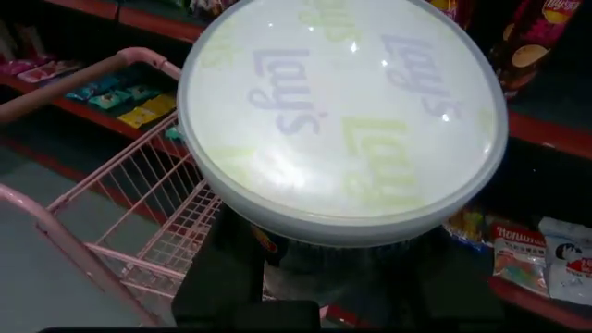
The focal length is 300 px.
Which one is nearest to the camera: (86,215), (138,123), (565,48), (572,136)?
(572,136)

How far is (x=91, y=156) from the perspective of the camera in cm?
156.0

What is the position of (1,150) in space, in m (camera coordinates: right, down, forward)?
(-1.682, -0.116, 1.704)

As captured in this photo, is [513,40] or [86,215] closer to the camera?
[513,40]

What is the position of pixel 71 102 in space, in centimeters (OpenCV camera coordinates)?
(-83.6, -25.4, 110.7)

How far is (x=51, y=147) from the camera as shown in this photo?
1.594 m

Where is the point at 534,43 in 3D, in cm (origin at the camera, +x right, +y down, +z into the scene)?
(38.3, -20.6, 49.0)

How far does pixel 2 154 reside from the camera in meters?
1.685

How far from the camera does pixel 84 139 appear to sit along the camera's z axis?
1636 millimetres

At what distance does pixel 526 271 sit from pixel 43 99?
1071mm

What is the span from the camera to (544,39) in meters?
0.480

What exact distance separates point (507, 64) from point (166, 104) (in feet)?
3.401

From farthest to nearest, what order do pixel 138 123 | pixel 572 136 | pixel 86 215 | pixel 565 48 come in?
1. pixel 86 215
2. pixel 138 123
3. pixel 565 48
4. pixel 572 136

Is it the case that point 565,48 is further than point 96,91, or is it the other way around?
point 96,91

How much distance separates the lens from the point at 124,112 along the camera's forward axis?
1080mm

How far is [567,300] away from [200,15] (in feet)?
3.620

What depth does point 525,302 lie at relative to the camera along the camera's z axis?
0.727 meters

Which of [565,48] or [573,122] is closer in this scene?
[573,122]

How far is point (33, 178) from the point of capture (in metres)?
1.593

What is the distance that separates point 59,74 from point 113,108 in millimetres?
393

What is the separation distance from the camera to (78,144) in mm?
1610

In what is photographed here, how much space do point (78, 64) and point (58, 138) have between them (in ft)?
1.849

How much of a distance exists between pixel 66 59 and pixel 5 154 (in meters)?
0.781
